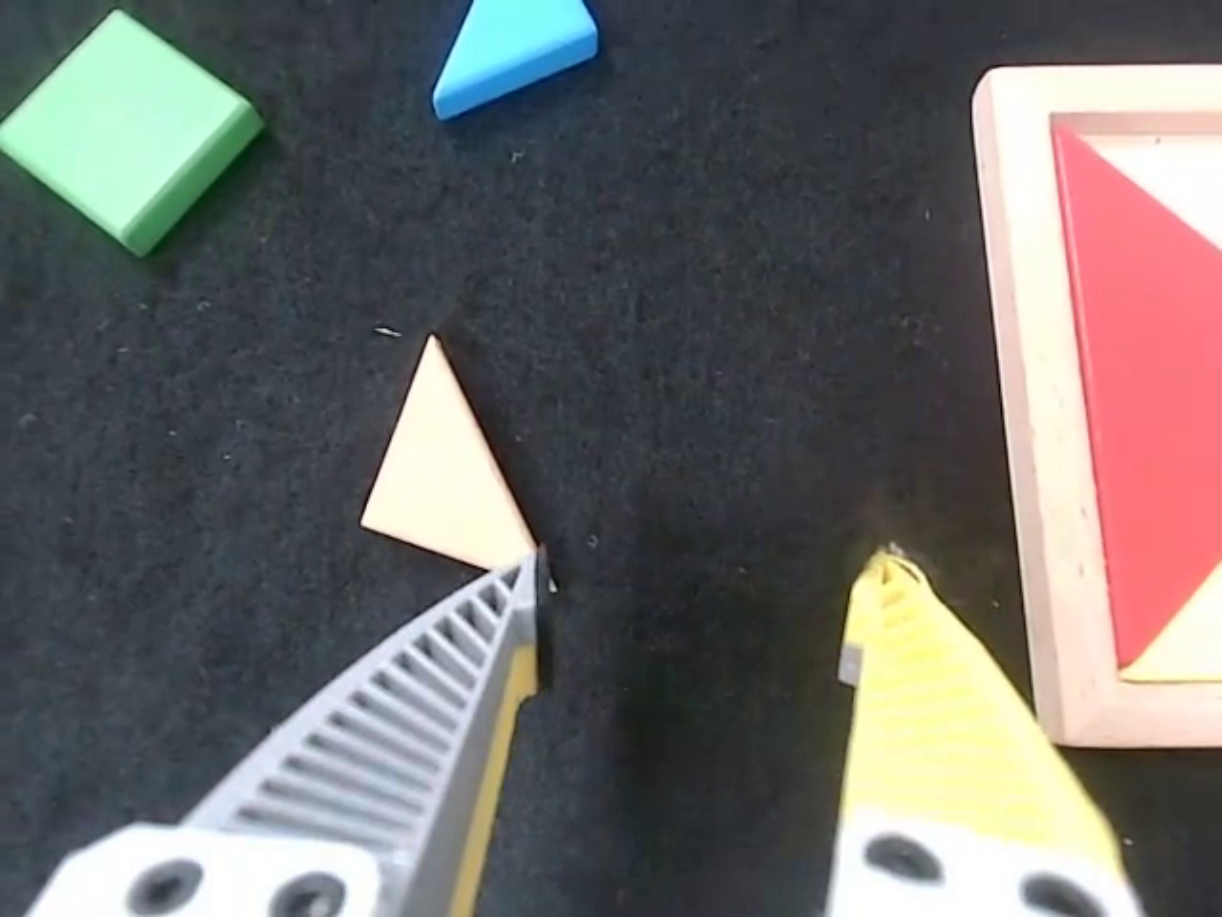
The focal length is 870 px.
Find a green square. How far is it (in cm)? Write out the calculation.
Position in the image: (128, 132)
Opposite edges: (54, 72), (205, 189)
Apparent span = sqrt((205 - 54)**2 + (189 - 72)**2) = 191 px
Real span ~ 3.6 cm
Distance from the camera = focal length * real span / apparent span = 870 * 3.6 / 191 = 16.4 cm
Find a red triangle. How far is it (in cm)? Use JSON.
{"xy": [1142, 268], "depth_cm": 15.1}
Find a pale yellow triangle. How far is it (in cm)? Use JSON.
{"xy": [440, 497], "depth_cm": 14.5}
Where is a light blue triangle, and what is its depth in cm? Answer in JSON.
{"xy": [516, 42], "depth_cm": 16.5}
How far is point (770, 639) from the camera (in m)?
0.146
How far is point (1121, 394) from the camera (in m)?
0.146
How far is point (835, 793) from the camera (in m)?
0.141
